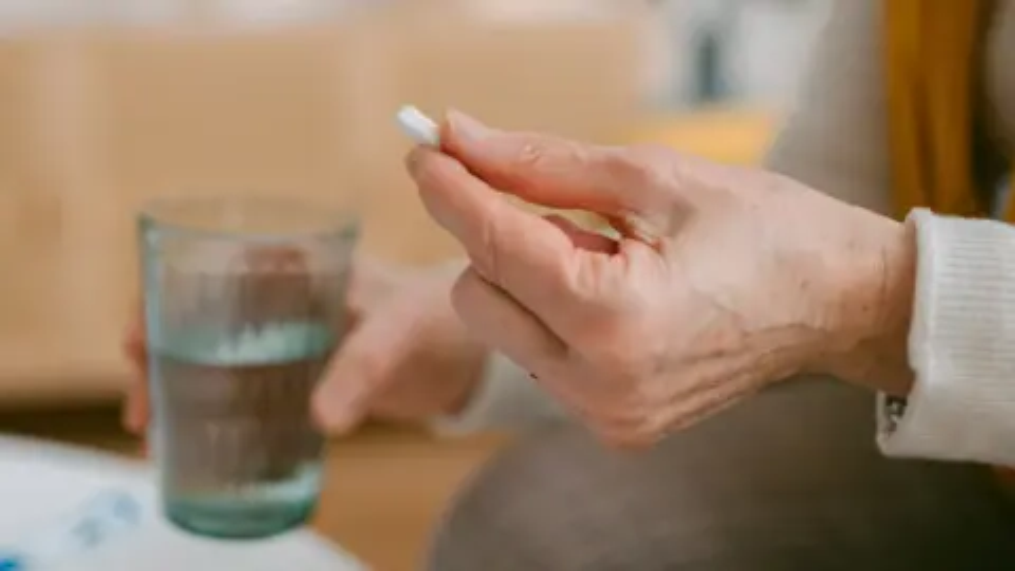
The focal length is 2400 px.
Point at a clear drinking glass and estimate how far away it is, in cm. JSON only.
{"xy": [240, 354], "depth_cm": 82.8}
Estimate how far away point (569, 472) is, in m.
0.862
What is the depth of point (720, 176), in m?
0.729
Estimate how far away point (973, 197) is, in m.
0.886
